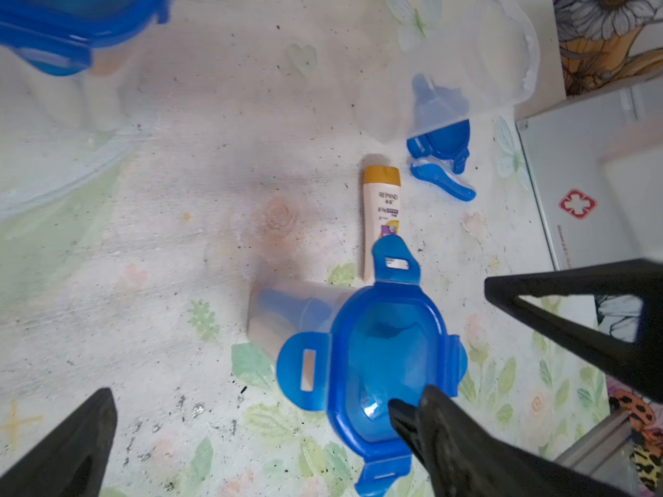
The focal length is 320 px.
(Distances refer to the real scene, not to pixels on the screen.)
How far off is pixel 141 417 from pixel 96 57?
23.9 cm

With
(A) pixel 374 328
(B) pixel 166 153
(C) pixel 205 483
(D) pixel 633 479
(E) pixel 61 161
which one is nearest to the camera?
(A) pixel 374 328

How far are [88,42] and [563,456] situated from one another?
0.731 metres

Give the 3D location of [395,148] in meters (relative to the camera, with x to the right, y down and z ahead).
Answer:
(0.070, -0.111, 0.396)

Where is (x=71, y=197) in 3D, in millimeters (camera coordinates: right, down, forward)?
(-192, -35, 207)

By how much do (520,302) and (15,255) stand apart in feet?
1.040

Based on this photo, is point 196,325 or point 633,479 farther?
point 633,479

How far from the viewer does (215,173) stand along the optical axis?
0.270 m

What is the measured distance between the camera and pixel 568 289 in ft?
0.586

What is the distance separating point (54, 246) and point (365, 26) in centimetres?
37.8

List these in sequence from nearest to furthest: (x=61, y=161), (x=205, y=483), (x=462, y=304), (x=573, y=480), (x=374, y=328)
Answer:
(x=573, y=480) < (x=374, y=328) < (x=61, y=161) < (x=205, y=483) < (x=462, y=304)

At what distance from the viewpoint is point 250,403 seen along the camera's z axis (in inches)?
11.37

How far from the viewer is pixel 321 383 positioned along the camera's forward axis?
0.159 metres

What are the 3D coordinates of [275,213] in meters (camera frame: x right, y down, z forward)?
(-0.056, -0.032, 0.305)

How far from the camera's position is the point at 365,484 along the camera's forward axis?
0.182 metres

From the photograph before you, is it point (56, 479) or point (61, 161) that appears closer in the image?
point (56, 479)

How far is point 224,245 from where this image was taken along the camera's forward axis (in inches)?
10.84

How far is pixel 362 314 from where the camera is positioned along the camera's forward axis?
0.172 metres

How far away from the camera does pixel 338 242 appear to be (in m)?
0.346

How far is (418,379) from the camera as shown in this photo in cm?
19.3

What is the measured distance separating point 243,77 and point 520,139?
438mm

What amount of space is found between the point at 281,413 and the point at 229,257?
145 millimetres

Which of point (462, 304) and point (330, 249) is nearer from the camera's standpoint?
point (330, 249)
